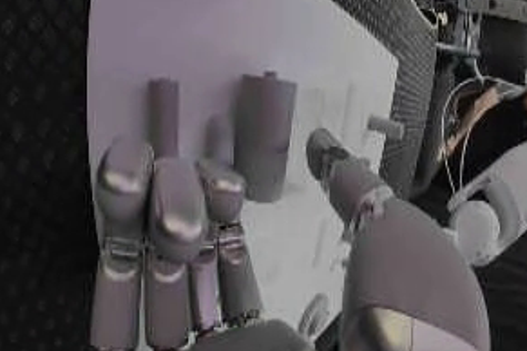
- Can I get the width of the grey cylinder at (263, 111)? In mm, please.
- I'd put it at 33 mm.
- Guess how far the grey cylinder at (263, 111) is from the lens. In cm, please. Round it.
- Roughly 13 cm from the viewpoint.
